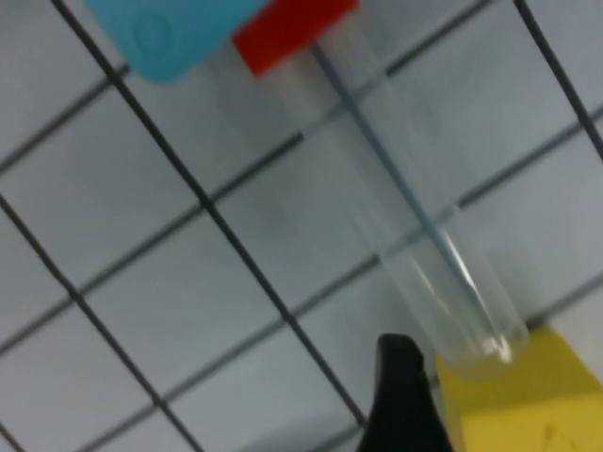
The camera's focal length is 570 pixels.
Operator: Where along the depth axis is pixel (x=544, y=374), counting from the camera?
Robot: From where the picture was taken, pixel (x=544, y=374) is about 15.4 centimetres away.
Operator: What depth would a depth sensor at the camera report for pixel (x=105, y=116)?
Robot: In camera coordinates, pixel (x=105, y=116) has a depth of 17.3 centimetres.
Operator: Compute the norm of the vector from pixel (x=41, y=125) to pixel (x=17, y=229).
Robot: distance from pixel (x=41, y=125) to pixel (x=17, y=229) is roughly 3.4 centimetres
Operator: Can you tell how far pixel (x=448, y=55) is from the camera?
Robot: The camera sees pixel (x=448, y=55) at a depth of 16.4 centimetres.
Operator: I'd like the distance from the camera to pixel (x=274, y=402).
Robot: The depth of pixel (x=274, y=402) is 19.0 centimetres.
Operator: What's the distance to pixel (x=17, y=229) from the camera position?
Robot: The camera depth at pixel (x=17, y=229) is 18.0 centimetres.
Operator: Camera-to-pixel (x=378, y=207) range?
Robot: Pixel (x=378, y=207) appears at a camera distance of 17.4 centimetres.
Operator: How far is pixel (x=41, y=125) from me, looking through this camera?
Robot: Pixel (x=41, y=125) has a depth from the camera of 17.3 centimetres.
